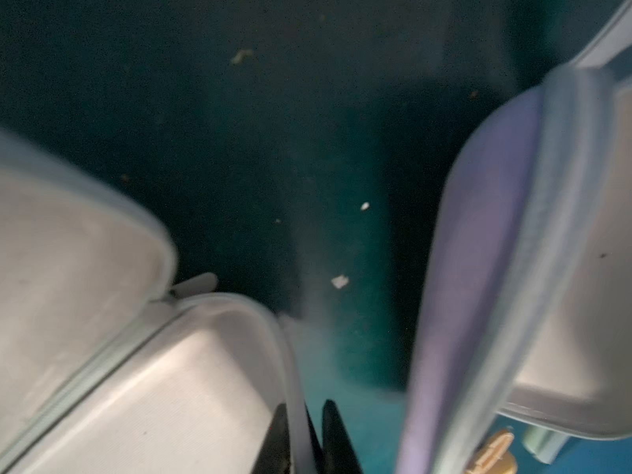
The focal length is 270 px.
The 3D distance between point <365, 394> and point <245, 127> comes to 13.8cm.
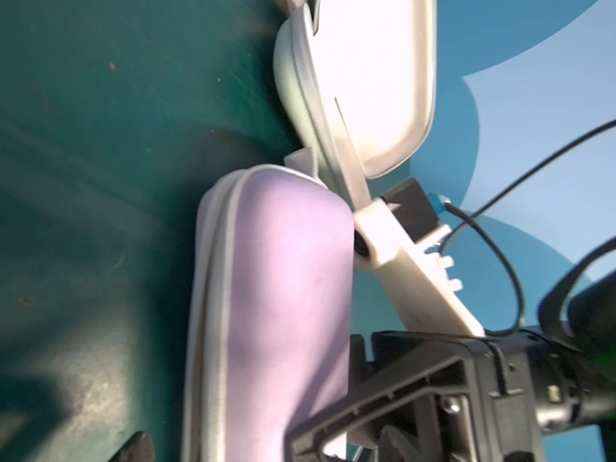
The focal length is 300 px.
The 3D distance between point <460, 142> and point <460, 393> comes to 52.4cm.
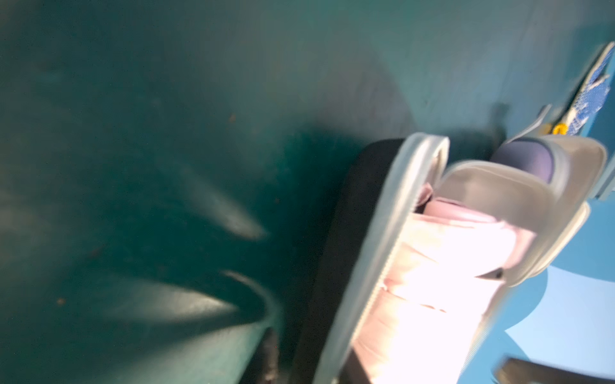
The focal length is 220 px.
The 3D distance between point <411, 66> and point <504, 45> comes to 9.8cm.
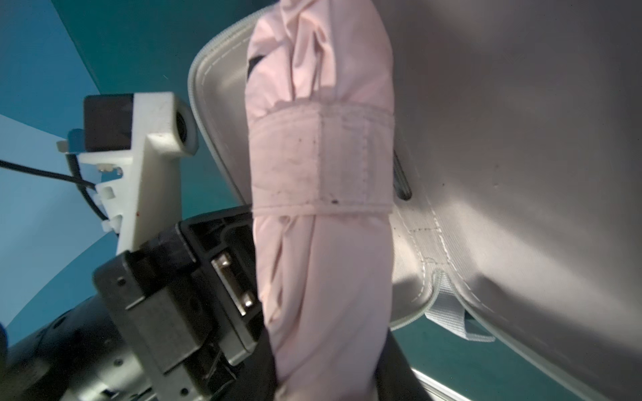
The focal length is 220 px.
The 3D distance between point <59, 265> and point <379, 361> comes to 56.6cm.
